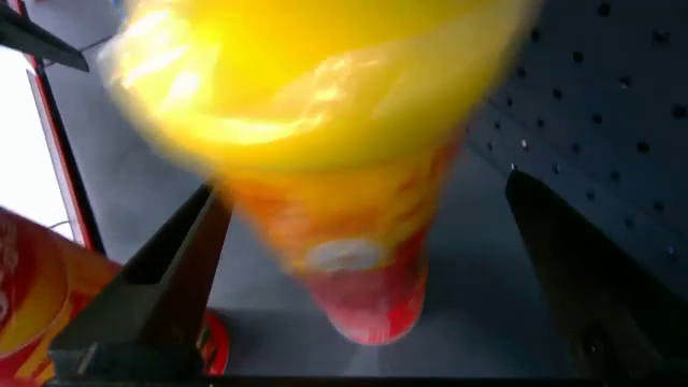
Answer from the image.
true distance the spot at [380, 350] to the spot at [298, 304]	60 mm
depth of the spot at [380, 350]	214 mm
camera range to the spot at [659, 187]	187 mm
viewer distance to the spot at [479, 348]	209 mm
deeper object, the spot at [44, 160] vs the spot at [298, 304]	The spot at [44, 160]
shallower of the spot at [454, 276] and the spot at [669, 74]	The spot at [669, 74]
measured distance the spot at [659, 187] to the spot at [44, 160]	471 mm
